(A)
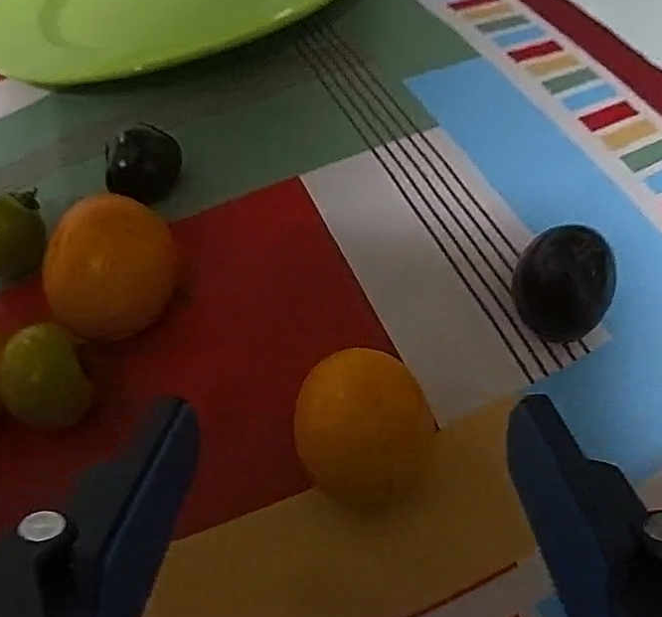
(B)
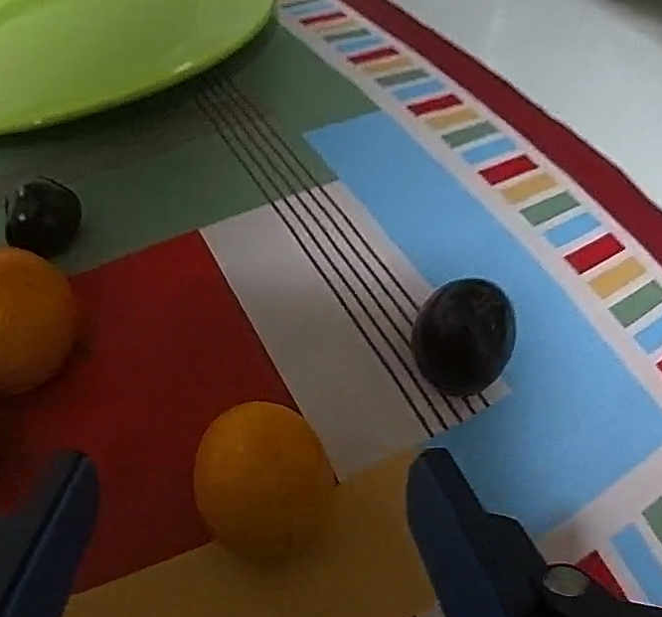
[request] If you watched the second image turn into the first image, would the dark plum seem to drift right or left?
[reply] Right.
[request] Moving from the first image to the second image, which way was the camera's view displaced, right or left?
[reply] Right.
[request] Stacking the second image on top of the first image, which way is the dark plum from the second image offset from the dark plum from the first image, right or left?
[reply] Left.
